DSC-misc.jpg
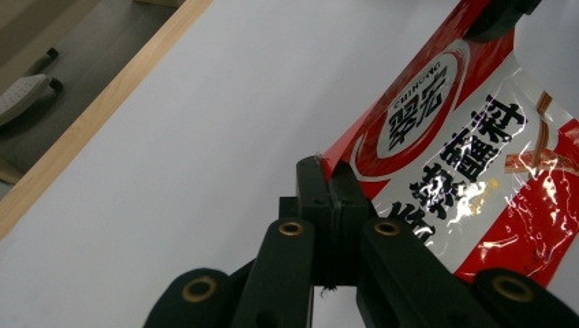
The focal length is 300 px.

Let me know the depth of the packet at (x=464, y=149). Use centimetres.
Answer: 21.3
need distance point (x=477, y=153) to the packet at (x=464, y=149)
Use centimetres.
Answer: 0.9
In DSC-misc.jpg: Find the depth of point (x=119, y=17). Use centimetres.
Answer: 173.4
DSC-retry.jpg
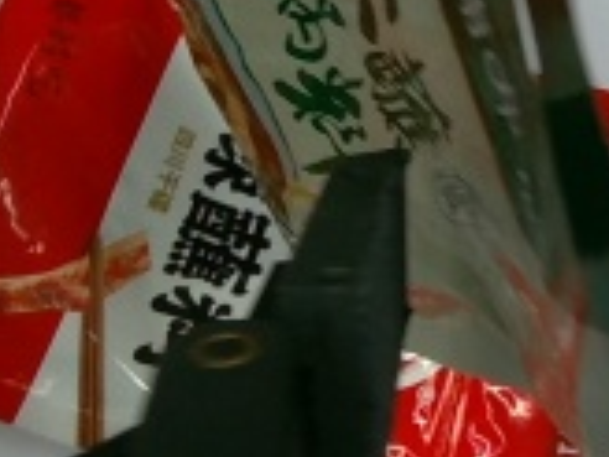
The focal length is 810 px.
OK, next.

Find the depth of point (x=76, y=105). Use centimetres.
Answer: 23.2
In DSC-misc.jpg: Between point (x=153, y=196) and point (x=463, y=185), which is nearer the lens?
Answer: point (x=463, y=185)
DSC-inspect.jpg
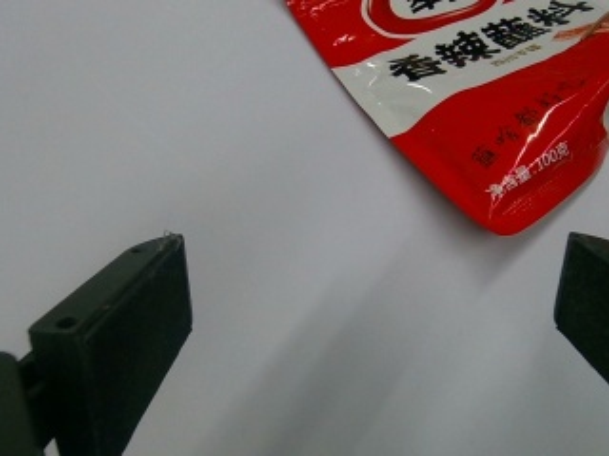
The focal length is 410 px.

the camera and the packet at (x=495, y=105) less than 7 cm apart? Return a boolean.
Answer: false
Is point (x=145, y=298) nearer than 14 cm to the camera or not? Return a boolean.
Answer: true
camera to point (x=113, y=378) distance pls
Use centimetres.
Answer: 6.6
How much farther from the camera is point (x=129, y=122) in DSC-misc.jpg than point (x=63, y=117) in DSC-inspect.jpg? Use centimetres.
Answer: 13.0
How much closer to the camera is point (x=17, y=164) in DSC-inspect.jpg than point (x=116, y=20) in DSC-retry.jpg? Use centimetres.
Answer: 3.5
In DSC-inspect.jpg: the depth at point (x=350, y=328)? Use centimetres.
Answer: 14.8
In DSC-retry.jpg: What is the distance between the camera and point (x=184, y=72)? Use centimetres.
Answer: 24.6
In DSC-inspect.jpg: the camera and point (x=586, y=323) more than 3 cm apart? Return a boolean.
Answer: true
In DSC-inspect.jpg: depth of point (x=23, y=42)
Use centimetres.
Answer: 25.5
